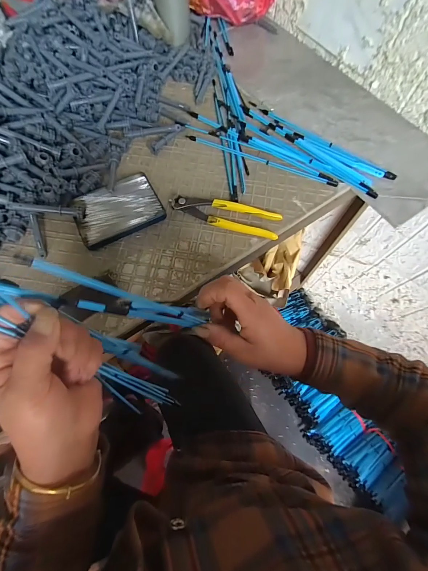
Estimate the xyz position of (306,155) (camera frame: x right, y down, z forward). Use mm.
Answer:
(157, -221, 469)

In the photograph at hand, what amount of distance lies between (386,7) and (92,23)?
0.50 m

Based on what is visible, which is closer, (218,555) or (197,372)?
(218,555)

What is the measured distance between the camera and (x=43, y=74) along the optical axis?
452 mm

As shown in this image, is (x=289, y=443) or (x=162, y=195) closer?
(x=162, y=195)

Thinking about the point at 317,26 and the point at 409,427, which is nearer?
the point at 409,427

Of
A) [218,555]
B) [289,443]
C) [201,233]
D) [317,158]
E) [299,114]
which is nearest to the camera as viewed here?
[218,555]

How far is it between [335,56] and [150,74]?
37.0 cm

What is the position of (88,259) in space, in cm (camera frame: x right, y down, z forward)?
(-18.1, -3.8, 40.0)

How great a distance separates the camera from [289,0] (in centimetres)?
57.0

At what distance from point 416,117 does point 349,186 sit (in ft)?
0.65

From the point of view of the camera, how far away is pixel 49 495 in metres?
0.21

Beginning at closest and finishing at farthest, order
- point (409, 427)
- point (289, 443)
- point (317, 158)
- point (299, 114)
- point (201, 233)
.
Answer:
point (409, 427)
point (201, 233)
point (317, 158)
point (299, 114)
point (289, 443)

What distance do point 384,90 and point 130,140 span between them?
477 millimetres

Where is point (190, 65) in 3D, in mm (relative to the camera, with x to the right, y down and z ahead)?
(-46, -436, 547)

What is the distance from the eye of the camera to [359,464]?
850mm

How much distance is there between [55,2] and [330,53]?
526 mm

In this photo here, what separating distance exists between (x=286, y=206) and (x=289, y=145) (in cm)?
12.4

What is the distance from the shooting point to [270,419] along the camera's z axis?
100.8 cm

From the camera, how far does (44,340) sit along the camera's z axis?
0.19 meters

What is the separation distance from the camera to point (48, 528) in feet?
0.68

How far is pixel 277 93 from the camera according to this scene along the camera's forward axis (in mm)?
531

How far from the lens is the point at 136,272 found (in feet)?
1.29
